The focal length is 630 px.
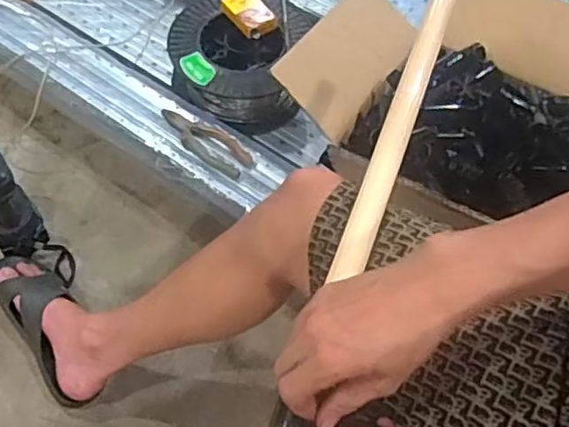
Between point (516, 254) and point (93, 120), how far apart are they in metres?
0.742

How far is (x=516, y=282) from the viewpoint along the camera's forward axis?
0.408 meters

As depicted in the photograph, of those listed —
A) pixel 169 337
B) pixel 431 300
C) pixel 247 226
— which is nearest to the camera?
pixel 431 300

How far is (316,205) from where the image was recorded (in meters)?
0.596

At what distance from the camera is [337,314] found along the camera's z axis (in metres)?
0.425

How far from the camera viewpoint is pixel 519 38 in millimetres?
930

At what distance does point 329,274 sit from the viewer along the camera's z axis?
0.565m

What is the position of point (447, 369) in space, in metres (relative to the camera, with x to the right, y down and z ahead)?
(0.121, 0.116, 0.495)

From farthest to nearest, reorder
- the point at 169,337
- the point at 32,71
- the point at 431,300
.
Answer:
the point at 32,71 > the point at 169,337 > the point at 431,300

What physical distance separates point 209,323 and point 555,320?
0.375 metres

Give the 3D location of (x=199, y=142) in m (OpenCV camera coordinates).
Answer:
(-0.129, -0.108, 0.934)

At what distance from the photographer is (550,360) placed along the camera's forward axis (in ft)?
1.558

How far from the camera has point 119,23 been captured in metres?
1.141

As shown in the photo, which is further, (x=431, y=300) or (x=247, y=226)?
(x=247, y=226)

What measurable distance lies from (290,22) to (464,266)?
716 millimetres

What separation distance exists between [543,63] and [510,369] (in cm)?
59.6

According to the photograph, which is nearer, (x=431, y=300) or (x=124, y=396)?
(x=431, y=300)

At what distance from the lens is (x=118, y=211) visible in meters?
1.047

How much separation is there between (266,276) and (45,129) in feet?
2.166

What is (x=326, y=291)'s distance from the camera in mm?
448

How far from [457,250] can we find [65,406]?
25.89 inches

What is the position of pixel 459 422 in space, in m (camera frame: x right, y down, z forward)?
(0.124, 0.148, 0.477)

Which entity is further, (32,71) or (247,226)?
(32,71)
